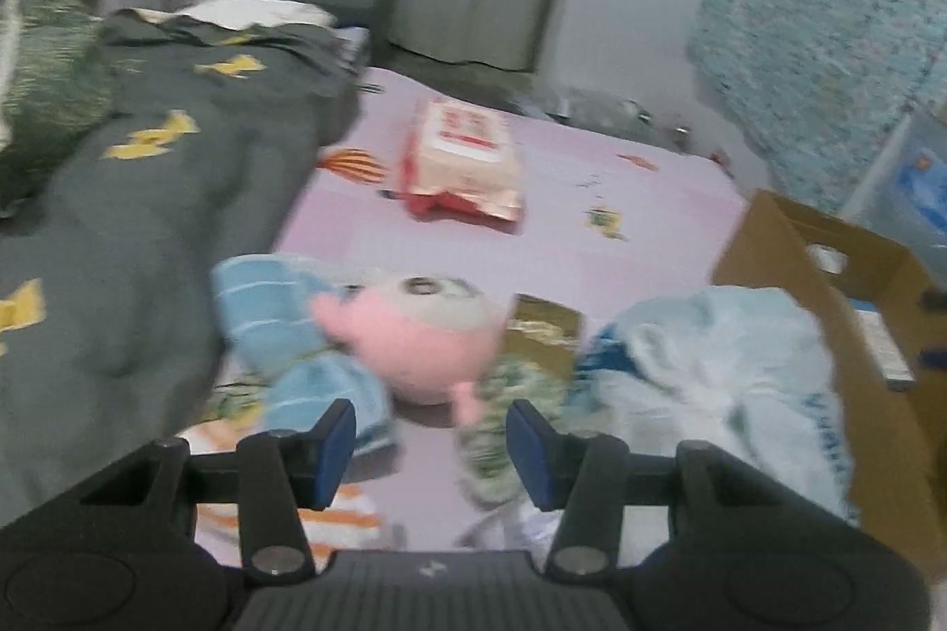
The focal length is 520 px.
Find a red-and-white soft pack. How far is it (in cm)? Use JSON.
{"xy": [464, 160], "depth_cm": 45.5}
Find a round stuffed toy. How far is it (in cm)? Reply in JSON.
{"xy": [419, 345], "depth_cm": 27.7}
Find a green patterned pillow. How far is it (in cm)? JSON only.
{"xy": [14, 91], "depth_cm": 30.5}
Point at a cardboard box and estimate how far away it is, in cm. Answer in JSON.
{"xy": [770, 249], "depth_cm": 37.6}
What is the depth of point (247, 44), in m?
0.557
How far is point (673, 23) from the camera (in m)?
1.739
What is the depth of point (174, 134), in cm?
35.4
